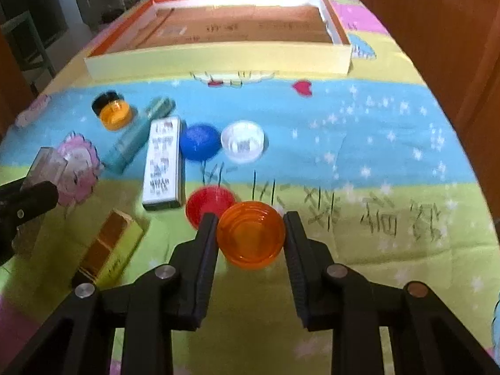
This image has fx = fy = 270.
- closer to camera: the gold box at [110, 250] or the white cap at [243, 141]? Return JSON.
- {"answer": "gold box"}
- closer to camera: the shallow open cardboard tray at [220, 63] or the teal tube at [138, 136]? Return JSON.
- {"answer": "teal tube"}
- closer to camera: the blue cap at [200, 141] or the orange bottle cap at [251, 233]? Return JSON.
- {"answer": "orange bottle cap"}
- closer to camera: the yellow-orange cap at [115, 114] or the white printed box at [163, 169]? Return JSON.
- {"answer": "white printed box"}
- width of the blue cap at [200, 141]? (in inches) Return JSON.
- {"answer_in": 1.2}
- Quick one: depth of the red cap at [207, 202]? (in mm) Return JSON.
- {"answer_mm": 162}
